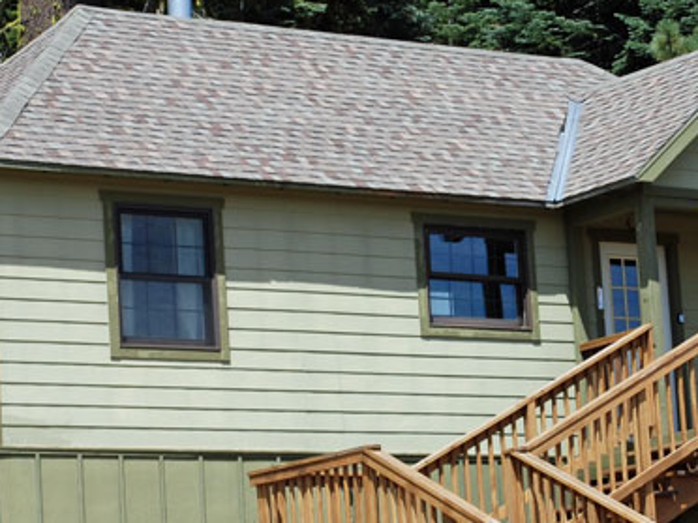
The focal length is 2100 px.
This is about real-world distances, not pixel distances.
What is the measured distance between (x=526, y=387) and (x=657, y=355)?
1.50 meters

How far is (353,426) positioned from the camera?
2073 centimetres

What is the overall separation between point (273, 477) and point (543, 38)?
19.0 metres

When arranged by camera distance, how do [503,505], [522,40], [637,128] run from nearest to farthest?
[503,505], [637,128], [522,40]

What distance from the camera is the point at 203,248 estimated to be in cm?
2041

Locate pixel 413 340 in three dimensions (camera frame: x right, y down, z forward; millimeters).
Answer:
(654, 795, 21215)

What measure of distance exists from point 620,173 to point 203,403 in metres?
4.83

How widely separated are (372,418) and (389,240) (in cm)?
185

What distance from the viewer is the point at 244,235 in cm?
2058

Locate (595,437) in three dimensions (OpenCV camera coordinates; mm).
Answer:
(2170, 1552, 18418)

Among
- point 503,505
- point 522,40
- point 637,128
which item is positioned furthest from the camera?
point 522,40

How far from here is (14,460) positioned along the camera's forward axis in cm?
1902

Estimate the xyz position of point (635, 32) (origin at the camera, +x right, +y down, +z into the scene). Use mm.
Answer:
(4772, -3819, 34992)

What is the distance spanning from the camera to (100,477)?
765 inches

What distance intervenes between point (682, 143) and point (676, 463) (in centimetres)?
370

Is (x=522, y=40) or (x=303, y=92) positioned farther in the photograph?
(x=522, y=40)

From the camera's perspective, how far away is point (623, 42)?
3733cm

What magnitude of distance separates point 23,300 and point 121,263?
1065 millimetres

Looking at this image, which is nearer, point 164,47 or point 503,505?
point 503,505

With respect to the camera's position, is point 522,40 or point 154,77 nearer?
point 154,77

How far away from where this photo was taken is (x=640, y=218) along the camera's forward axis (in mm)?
21015

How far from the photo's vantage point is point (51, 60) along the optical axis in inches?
854

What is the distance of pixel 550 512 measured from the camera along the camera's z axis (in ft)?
55.7
